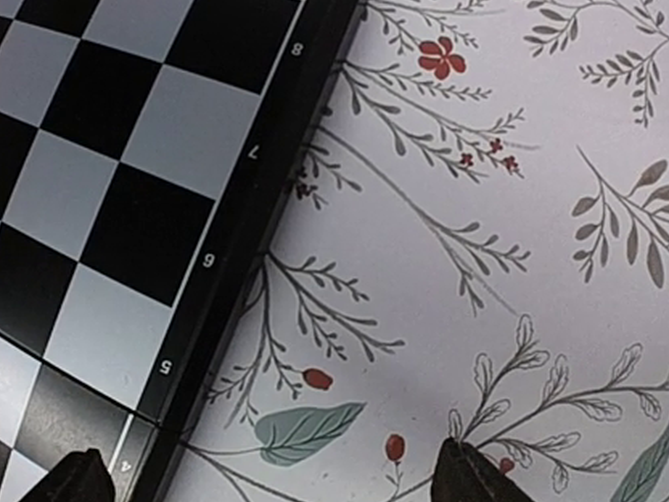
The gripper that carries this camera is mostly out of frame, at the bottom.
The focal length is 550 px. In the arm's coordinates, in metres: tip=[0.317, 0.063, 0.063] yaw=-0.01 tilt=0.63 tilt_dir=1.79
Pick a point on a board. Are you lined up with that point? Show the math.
Board: pixel (31, 127)
Spot straight below the gripper: (302, 413)
Offset right in the picture ≈ -0.081 m
Offset up in the picture ≈ 0.088 m
Picture right, in the arm's axes = (cos(yaw), sin(yaw)) = (cos(-0.01), sin(-0.01)) = (1.000, -0.010)
Picture up, in the arm's axes = (-sin(yaw), cos(yaw)) = (0.010, 1.000)
Move = offset right * picture right + offset up * picture up = -0.081 * (1.000, -0.010) + 0.088 * (0.010, 1.000) = (-0.080, 0.089) m
Goal = tip + move = (0.317, 0.063) + (-0.080, 0.089) = (0.237, 0.152) m
Distance to move = sqrt((-0.080)^2 + 0.089^2) = 0.120 m
Lined up (within 0.02 m)? 0.120 >= 0.02, so no
